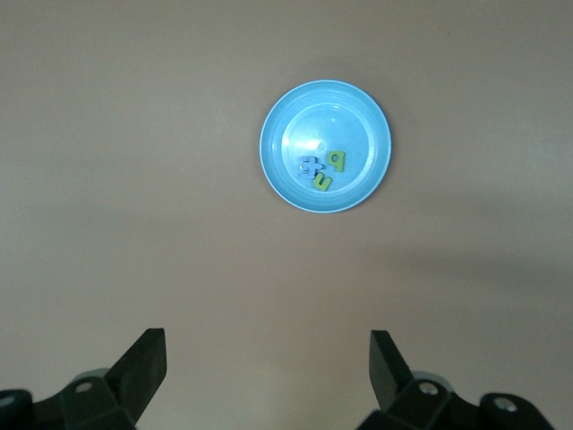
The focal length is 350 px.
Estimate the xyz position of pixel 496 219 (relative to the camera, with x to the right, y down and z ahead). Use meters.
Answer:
(0.313, 0.002, 0.520)

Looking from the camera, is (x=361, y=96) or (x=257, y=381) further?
(x=257, y=381)

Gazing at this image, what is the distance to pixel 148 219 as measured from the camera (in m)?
0.624

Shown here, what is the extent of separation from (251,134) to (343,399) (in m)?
0.485

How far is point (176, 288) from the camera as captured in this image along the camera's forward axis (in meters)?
0.636

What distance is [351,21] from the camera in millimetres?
512

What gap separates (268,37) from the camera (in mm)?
537

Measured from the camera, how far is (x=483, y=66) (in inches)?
19.32

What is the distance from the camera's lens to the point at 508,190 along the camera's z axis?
20.10 inches

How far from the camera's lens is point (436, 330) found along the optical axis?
1.848 ft

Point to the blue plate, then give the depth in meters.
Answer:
(349, 117), 0.528 meters

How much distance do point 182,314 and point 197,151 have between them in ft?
0.985

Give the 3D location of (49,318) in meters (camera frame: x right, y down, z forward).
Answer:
(-0.488, 0.203, 0.699)

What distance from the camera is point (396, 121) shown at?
523 millimetres

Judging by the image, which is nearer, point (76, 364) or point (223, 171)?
point (223, 171)

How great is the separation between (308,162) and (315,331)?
288 mm

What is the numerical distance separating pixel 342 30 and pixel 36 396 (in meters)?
0.935
